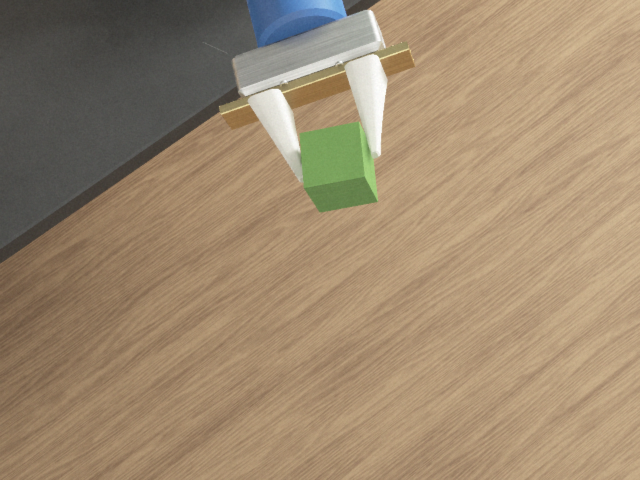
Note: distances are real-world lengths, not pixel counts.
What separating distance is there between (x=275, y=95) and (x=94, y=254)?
116.3 cm

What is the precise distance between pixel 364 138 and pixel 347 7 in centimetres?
34.7

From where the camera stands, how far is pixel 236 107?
66.6 centimetres

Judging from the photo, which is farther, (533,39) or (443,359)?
(533,39)

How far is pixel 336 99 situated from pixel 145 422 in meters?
0.587

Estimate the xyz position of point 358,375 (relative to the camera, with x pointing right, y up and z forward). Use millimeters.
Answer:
(57, -202, 1716)

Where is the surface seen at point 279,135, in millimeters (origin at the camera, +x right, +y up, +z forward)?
(-23, 59, 654)

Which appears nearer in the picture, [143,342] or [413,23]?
[143,342]

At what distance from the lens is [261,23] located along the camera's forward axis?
2.205 ft

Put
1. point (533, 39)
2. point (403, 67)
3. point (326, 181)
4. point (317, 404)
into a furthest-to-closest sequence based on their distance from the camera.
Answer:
point (533, 39), point (317, 404), point (403, 67), point (326, 181)

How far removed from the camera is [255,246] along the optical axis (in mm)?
1772

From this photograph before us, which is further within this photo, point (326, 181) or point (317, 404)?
point (317, 404)

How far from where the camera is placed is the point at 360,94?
64.8cm

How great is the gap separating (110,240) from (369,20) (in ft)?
3.856

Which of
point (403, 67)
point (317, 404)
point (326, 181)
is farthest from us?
point (317, 404)

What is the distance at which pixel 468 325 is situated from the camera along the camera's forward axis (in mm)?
1737

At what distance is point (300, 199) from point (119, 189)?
28.3 cm

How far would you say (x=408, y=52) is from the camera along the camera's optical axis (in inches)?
25.75

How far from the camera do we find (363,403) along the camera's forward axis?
170.4 cm

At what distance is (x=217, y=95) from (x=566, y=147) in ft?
3.273

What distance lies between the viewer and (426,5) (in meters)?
1.886

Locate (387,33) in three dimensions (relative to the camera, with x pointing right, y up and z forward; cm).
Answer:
(11.0, 33.6, 187.2)

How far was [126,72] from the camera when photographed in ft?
3.096
